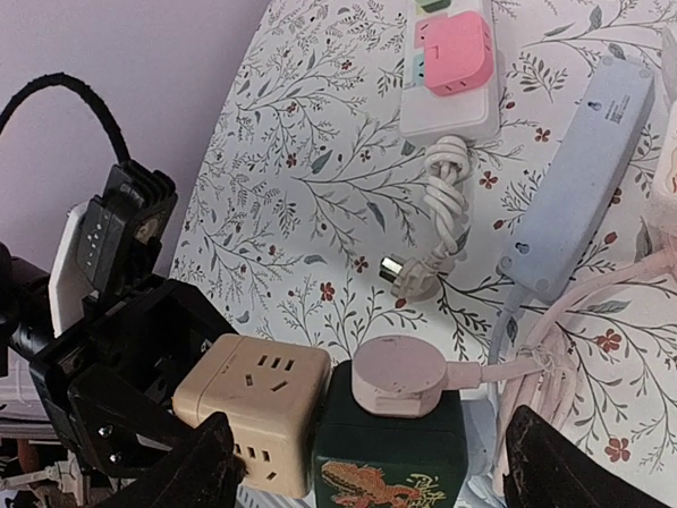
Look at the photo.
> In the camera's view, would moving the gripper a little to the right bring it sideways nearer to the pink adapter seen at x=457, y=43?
yes
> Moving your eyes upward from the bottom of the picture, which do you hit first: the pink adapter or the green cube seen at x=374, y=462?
the green cube
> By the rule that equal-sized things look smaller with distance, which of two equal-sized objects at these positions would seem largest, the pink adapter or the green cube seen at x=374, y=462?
the green cube
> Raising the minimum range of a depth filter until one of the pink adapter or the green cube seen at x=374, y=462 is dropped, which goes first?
the green cube
